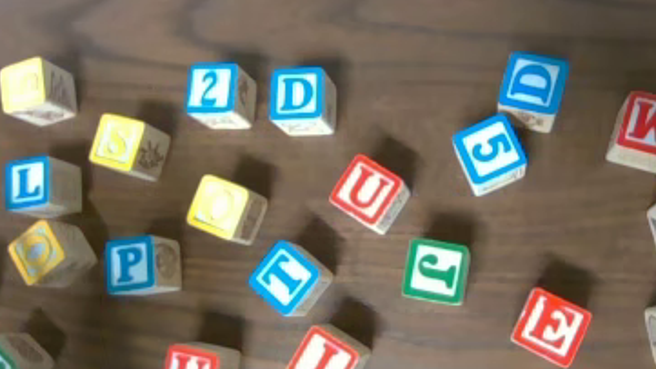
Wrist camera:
- If the red-lettered cube at column 549, row 331 and the light-wood cube at column 53, row 257 swapped places, would the red-lettered cube at column 549, row 331 end up farther left in the picture?
A: yes
B: no
- A: yes
- If I crop a thin strip at a time from the left side, which of the yellow-faced cube at column 228, row 211 or the light-wood cube at column 53, row 257 stays in the picture longer?
A: the light-wood cube
B: the yellow-faced cube
- B: the yellow-faced cube
- For a viewer looking at a mirror reflection of this photo, which item sits on the left-hand side, the red-lettered cube at column 549, row 331 or the yellow-faced cube at column 228, row 211?
A: the red-lettered cube
B: the yellow-faced cube
- A: the red-lettered cube
